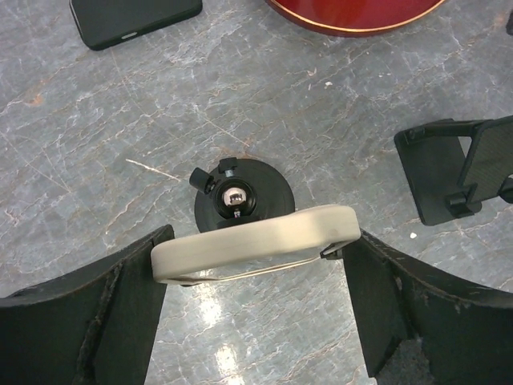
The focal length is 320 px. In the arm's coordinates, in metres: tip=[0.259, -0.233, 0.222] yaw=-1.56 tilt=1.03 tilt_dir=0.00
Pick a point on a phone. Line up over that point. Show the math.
Phone: at (107, 23)
Spot straight below the gripper: (257, 232)
Offset right in the picture ≈ -0.179 m
Offset up in the picture ≈ 0.255 m
Picture right, in the arm's axes = (cos(yaw), sin(yaw)) = (cos(-1.56), sin(-1.56)) = (0.011, -1.000)
Picture up, in the arm's axes = (-sin(yaw), cos(yaw)) = (1.000, 0.011)
Move = offset right · picture right + offset up · picture up = -0.179 · (0.011, -1.000) + 0.255 · (1.000, 0.011) = (0.253, 0.182) m
Target = tip + move = (0.259, -0.233) + (0.253, 0.182) = (0.512, -0.051) m
Length of the move = √(0.253² + 0.182²) = 0.312 m
Already lined up (within 0.02 m)? 0.312 ≥ 0.02, so no
